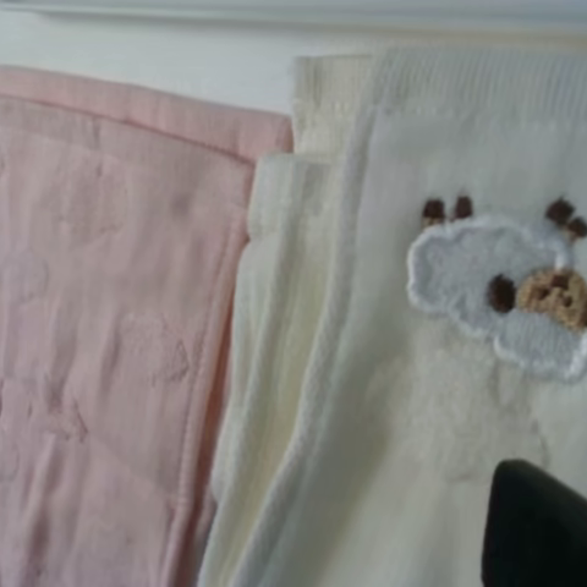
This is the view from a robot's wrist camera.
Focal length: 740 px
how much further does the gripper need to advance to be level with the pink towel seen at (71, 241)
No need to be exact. 182 mm
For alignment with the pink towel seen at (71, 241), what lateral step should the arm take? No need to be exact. 51 mm to the left
